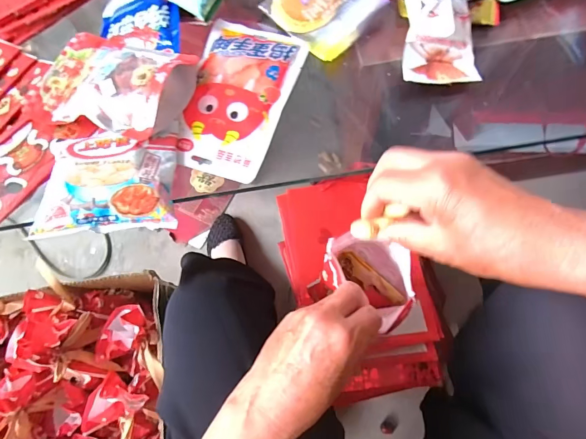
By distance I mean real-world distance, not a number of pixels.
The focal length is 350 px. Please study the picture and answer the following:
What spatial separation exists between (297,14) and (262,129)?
0.152 m

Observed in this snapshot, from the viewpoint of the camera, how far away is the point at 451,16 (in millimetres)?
354

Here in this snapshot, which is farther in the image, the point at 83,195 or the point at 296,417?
the point at 83,195

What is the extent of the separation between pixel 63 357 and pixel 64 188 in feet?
0.765

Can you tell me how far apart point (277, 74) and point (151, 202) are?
191mm

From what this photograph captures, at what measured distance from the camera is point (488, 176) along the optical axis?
212 millimetres

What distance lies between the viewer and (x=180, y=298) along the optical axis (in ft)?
1.064

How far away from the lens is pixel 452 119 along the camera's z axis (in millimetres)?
734

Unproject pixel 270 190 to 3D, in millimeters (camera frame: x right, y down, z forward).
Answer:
(-56, -71, 868)

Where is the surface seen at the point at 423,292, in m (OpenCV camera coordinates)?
(0.193, 0.109, 0.525)

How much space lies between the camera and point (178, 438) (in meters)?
0.289

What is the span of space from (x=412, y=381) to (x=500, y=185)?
402 mm

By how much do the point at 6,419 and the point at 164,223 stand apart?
13.51 inches

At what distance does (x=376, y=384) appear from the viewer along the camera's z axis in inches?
20.17

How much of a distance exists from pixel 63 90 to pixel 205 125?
17.1 centimetres

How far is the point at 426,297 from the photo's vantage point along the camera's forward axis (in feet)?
1.715

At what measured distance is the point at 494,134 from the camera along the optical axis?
0.691 m

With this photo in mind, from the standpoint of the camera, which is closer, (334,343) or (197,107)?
(334,343)

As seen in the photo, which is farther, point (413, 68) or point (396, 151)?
point (413, 68)

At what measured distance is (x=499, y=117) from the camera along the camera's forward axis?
0.672m

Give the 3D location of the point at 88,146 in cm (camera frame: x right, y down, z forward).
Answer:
(-19.3, -6.9, 33.4)

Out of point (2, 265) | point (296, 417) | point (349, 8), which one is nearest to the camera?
point (296, 417)

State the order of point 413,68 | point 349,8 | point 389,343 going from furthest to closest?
point 389,343, point 349,8, point 413,68
